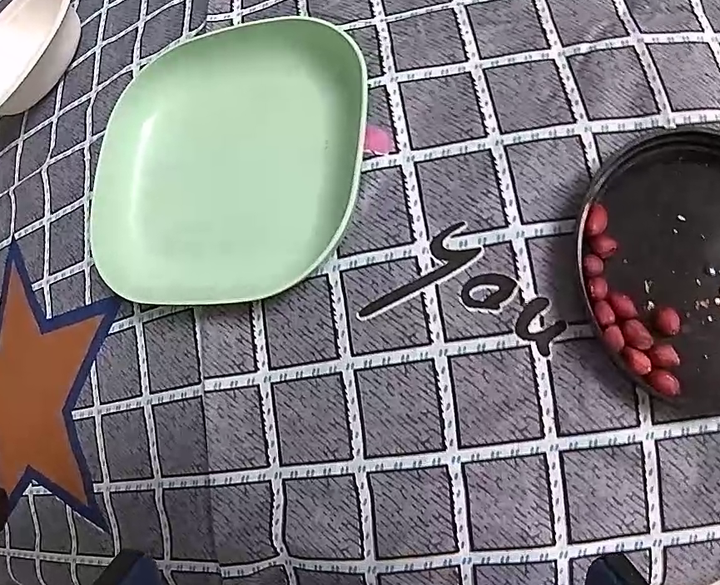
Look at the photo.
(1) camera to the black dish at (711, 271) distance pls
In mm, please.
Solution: 180 millimetres.
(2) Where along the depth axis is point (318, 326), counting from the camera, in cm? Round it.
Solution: 24 centimetres.
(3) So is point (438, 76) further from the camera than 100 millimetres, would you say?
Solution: Yes.
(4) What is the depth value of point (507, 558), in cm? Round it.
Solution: 19 centimetres.
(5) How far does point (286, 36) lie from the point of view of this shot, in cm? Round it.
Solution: 27 centimetres.
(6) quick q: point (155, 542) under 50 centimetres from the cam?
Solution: Yes.
